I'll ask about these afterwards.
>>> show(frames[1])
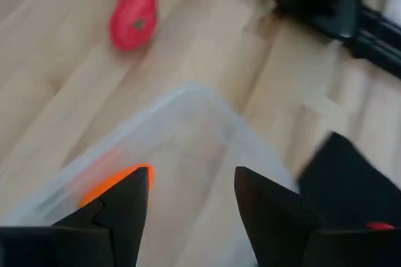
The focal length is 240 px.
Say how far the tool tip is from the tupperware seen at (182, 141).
It's 14.7 centimetres.

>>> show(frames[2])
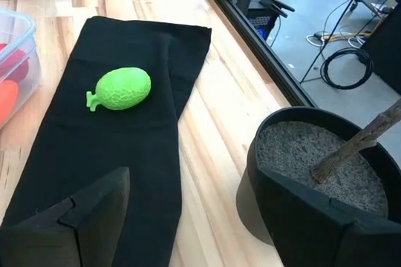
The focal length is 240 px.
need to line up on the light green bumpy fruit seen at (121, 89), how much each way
Go 7.2 centimetres left and 0.6 centimetres up.

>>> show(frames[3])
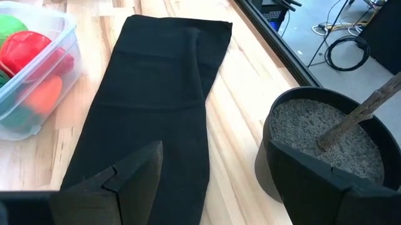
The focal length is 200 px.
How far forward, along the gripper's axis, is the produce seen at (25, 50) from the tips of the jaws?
Approx. 14.8 centimetres.

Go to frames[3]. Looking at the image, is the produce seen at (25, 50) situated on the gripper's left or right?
The answer is left.

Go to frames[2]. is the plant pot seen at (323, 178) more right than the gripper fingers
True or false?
True.

